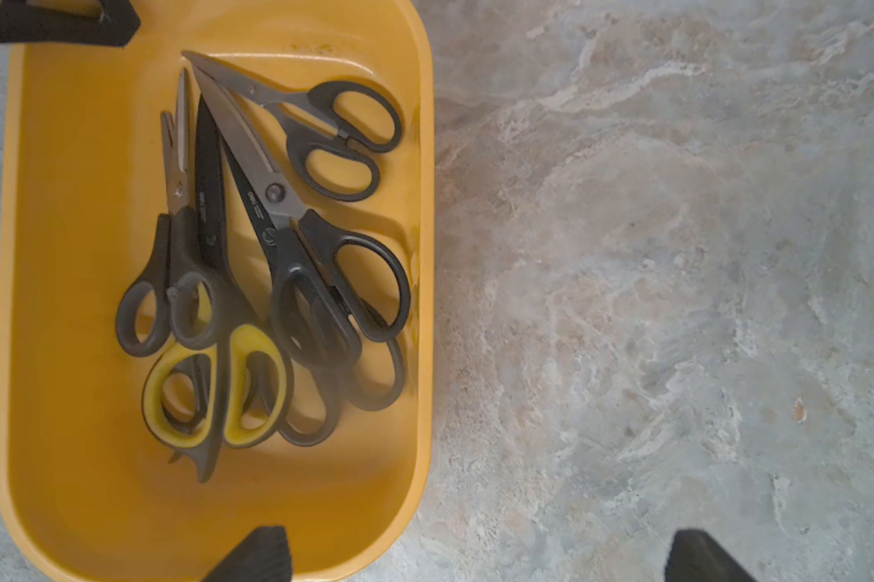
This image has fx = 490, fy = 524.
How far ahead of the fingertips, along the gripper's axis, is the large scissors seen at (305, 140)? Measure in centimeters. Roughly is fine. 20 centimeters
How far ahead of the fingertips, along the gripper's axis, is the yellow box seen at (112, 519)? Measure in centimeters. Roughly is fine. 9 centimeters
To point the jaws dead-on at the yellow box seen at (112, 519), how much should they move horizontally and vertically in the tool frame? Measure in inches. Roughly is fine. 7 inches left / 4 inches down
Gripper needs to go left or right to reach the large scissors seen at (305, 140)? Left
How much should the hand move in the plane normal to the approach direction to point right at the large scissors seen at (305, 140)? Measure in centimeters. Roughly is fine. 9 centimeters left / 3 centimeters up
